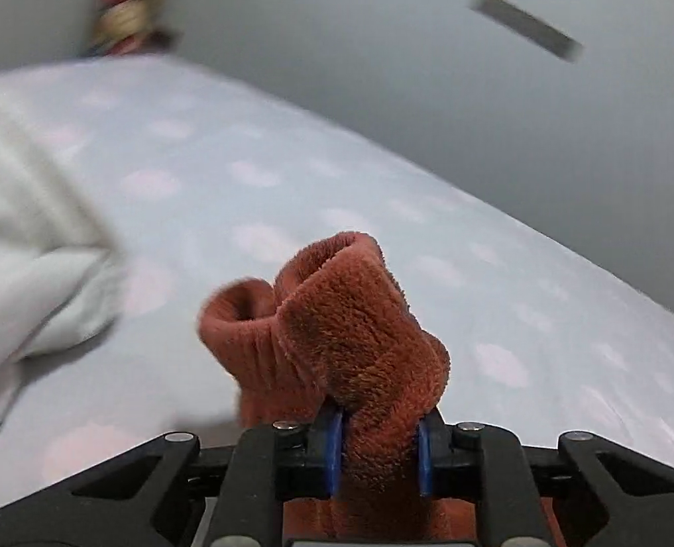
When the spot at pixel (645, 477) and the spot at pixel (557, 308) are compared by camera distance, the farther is the spot at pixel (557, 308).
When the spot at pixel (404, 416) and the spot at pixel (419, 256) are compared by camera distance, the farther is the spot at pixel (419, 256).
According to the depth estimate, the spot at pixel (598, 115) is 63.3 inches from the camera.
